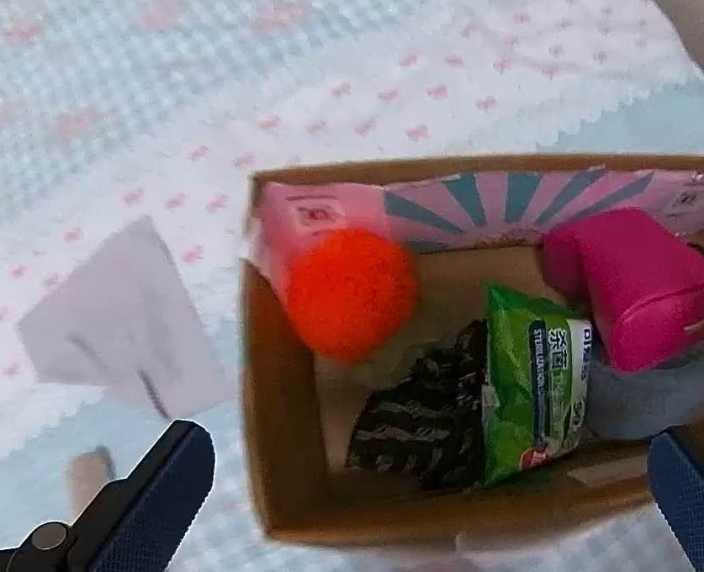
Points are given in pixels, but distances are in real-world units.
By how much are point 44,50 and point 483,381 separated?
0.526 meters

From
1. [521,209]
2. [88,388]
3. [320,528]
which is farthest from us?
[88,388]

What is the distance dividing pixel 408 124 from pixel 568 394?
234mm

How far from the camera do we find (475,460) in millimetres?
270

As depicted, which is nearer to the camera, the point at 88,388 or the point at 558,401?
the point at 558,401

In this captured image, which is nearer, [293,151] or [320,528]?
[320,528]

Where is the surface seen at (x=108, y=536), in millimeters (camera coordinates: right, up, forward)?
(-42, -41, 72)

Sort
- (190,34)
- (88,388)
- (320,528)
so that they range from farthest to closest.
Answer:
(190,34), (88,388), (320,528)

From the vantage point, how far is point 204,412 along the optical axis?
0.329 m

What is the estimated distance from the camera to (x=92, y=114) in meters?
0.414

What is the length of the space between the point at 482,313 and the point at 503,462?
10.0cm

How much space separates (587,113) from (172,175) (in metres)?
0.336

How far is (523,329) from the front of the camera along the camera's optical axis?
0.242 meters

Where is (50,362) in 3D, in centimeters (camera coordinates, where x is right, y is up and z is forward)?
(-23.5, -5.7, 35.0)

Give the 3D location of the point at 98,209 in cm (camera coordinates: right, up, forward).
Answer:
(-20.8, 6.1, 38.4)

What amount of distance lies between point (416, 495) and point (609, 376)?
0.128 m

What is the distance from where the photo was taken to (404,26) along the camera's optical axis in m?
0.411

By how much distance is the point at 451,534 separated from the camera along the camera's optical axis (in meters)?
0.197

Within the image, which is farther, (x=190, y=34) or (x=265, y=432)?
(x=190, y=34)

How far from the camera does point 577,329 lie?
0.796ft

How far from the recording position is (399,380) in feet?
0.903

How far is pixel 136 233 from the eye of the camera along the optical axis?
1.226ft

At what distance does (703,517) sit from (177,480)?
0.103m
